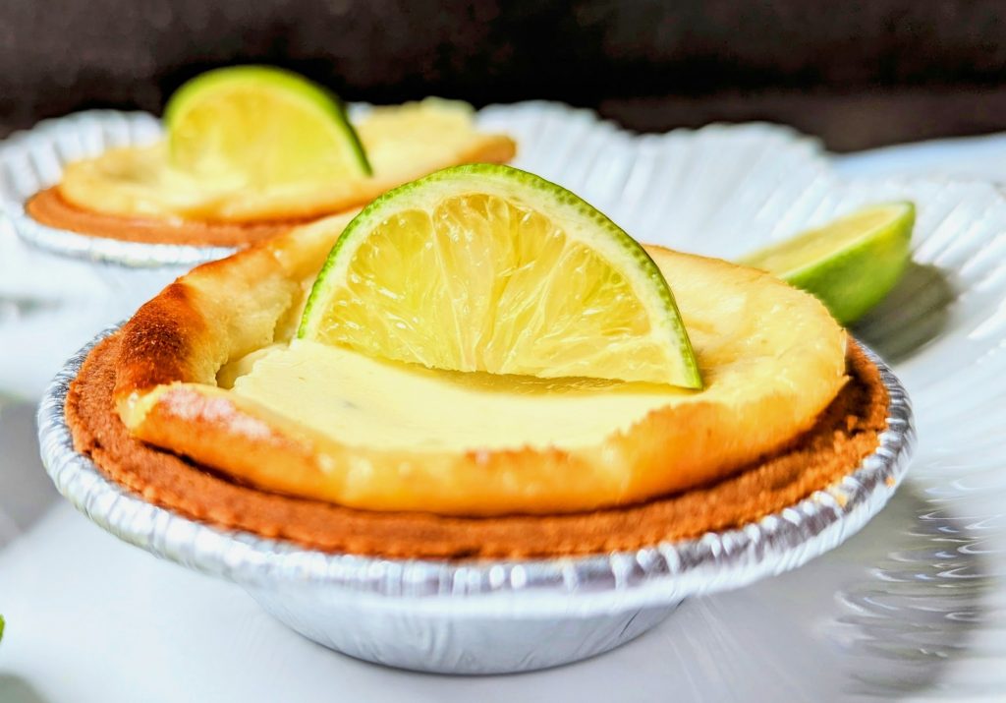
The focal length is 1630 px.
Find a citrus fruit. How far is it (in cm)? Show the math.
Pixel: (498, 285)
Edges: (329, 258), (679, 316)
Size in pixels = √((679 − 329)² + (316 − 258)²) = 355 px
Actual size ≈ 4.2 cm
Depth = focal length × actual size ÷ size in pixels = 1630 × 4.2 ÷ 355 = 19.3 cm
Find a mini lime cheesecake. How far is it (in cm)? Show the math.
Pixel: (457, 393)
Edges: (120, 358), (844, 358)
Size in pixels = 844 − 120 = 724 px
Actual size ≈ 8.3 cm
Depth = focal length × actual size ÷ size in pixels = 1630 × 8.3 ÷ 724 = 18.7 cm
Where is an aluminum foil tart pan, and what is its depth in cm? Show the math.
Pixel: (478, 589)
Edges: (56, 487), (877, 510)
Size in pixels = √((877 − 56)² + (510 − 487)²) = 821 px
Actual size ≈ 8.4 cm
Depth = focal length × actual size ÷ size in pixels = 1630 × 8.4 ÷ 821 = 16.7 cm
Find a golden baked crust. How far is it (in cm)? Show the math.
Pixel: (475, 533)
Edges: (78, 448), (856, 466)
Size in pixels = √((856 − 78)² + (466 − 448)²) = 778 px
Actual size ≈ 8.1 cm
Depth = focal length × actual size ÷ size in pixels = 1630 × 8.1 ÷ 778 = 17.0 cm
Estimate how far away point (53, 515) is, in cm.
22.6
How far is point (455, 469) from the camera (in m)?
0.165
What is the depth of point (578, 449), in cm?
16.7
